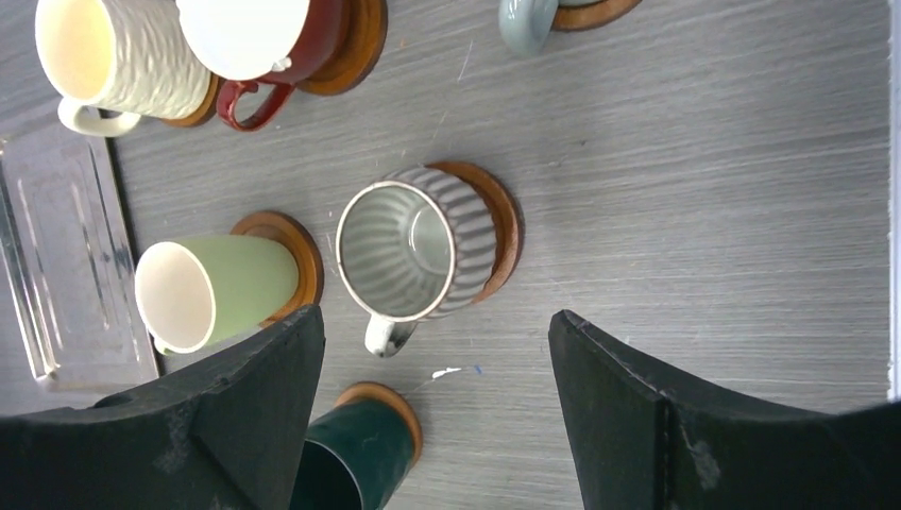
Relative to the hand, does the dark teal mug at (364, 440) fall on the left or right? Left, as far as I can tell.
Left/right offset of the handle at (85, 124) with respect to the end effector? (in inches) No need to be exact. Looks like 12 in left.
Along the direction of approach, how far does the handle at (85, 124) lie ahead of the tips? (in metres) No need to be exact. About 0.27 m along the axis.
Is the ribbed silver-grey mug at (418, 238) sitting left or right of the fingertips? I'm going with left.
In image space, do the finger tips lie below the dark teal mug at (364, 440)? No.
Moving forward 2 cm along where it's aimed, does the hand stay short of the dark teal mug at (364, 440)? yes
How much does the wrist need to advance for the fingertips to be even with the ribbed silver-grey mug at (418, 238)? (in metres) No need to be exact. Approximately 0.16 m.
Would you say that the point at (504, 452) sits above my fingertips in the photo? No.
